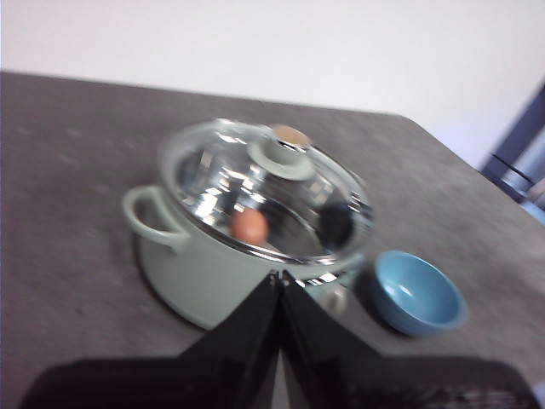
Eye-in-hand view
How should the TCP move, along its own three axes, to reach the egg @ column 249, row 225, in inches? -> It's 1.3 in left, 3.9 in down and 11.0 in forward.
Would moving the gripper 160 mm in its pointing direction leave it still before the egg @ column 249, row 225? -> Yes.
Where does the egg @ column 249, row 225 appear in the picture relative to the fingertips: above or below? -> The egg @ column 249, row 225 appears above the fingertips in the picture.
